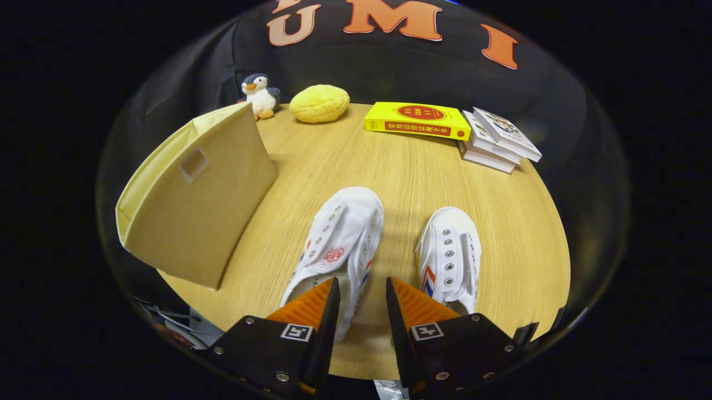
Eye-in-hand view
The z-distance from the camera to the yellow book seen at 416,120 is 36.7 cm.
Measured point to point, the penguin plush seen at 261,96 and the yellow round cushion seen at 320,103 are 27.8 cm apart.
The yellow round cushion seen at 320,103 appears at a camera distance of 38.6 cm.
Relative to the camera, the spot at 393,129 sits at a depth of 39.8 cm.
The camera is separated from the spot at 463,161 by 36.0 cm.
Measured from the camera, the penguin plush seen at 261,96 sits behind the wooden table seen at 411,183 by 12.4 cm.
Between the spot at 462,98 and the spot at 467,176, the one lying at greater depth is the spot at 462,98.
